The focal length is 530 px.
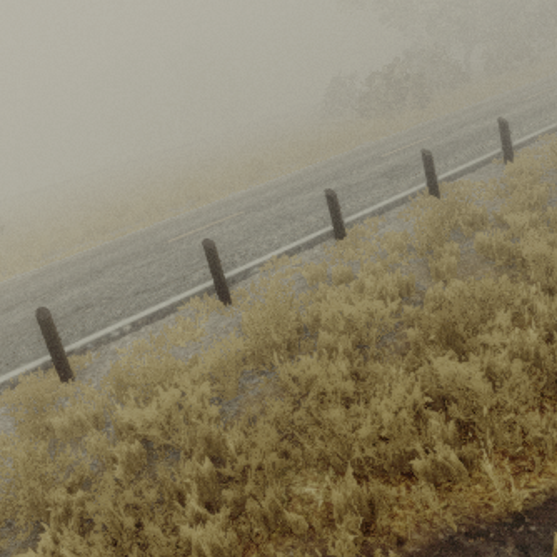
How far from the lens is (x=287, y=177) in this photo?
57.2ft

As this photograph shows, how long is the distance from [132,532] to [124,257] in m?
8.56

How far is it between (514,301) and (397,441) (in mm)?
2496

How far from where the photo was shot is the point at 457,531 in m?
3.85

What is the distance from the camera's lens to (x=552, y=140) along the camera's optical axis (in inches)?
501

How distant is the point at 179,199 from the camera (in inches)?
761

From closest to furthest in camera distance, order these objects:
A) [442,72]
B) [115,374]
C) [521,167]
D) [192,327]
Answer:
[115,374]
[192,327]
[521,167]
[442,72]

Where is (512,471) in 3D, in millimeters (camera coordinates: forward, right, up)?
(4232, 1661, -1365)

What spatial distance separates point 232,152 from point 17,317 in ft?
76.0

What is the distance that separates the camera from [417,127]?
21.0 m

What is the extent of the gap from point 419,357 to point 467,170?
7971 millimetres

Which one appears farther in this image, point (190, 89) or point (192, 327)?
point (190, 89)

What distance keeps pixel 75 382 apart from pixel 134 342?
0.91 metres

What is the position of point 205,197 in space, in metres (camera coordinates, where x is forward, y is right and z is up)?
(18.68, -2.67, 2.96)

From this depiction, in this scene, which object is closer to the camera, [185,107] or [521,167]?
[521,167]

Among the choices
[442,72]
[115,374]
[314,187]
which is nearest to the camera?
[115,374]

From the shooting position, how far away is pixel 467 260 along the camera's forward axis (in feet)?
25.3

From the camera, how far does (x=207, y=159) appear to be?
33012mm

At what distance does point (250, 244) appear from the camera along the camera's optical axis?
1050cm

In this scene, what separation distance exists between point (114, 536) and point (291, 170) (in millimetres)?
16929

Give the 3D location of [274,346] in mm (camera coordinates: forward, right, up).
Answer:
(6155, -86, -730)
